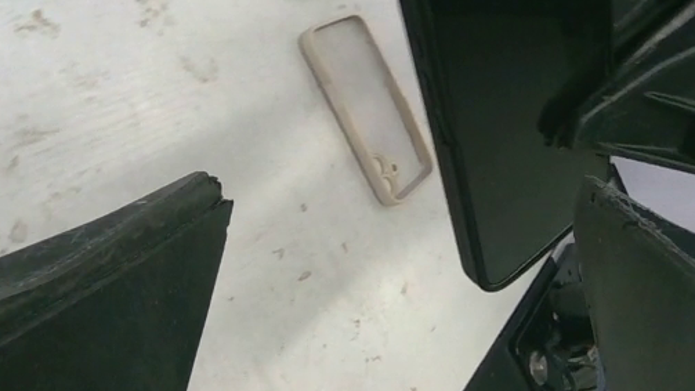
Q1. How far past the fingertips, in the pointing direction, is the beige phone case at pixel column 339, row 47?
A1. About 10.4in.

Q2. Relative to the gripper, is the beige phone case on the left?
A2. Yes.

